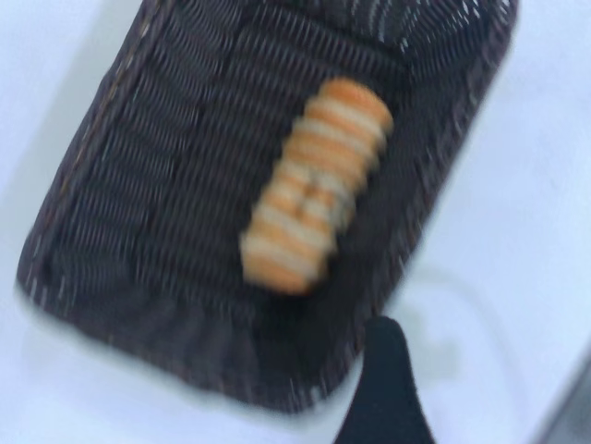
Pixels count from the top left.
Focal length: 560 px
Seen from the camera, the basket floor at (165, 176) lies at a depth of 41.6 cm.
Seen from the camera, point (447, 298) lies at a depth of 42.2 cm.
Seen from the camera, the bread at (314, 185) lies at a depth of 37.7 cm.
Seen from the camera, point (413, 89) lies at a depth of 41.7 cm.
